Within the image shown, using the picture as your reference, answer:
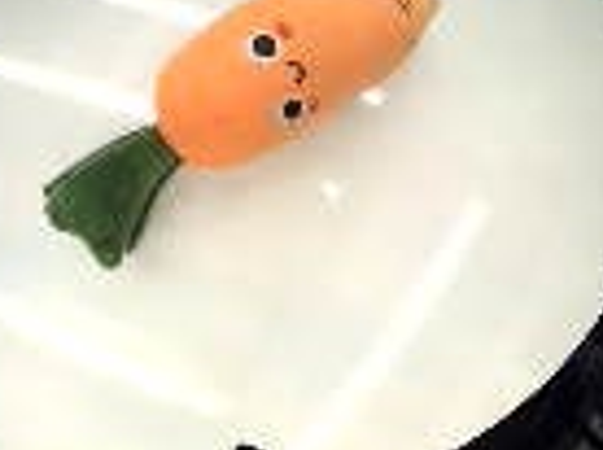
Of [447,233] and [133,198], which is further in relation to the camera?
[447,233]

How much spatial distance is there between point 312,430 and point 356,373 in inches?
1.96

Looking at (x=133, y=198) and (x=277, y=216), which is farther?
(x=277, y=216)

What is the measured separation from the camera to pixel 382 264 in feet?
0.664

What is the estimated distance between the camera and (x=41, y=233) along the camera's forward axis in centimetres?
15.2

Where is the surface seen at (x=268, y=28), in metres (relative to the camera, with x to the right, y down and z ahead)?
(-0.008, -0.077, 0.123)

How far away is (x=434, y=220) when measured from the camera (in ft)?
0.685

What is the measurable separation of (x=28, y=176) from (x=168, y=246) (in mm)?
94

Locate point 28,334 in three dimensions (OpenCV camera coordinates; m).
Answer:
(-0.167, 0.061, 0.149)

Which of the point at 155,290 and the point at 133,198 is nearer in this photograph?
the point at 133,198

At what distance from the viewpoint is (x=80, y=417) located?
0.157m

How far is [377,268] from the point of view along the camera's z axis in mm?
202

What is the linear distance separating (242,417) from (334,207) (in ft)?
0.468

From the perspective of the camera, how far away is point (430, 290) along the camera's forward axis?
20.9cm

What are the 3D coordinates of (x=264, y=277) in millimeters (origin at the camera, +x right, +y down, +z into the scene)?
(-20, 29, 186)

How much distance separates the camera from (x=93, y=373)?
160 mm

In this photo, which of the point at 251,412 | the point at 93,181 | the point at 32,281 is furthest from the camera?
the point at 251,412

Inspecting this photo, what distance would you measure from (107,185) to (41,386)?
0.150 meters

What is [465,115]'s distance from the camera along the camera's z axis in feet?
0.689

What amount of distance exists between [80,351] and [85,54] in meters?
0.180

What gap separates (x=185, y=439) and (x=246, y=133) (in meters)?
0.190

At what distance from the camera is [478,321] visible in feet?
0.713

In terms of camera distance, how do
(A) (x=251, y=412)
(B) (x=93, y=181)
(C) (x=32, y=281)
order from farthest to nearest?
(A) (x=251, y=412) → (C) (x=32, y=281) → (B) (x=93, y=181)
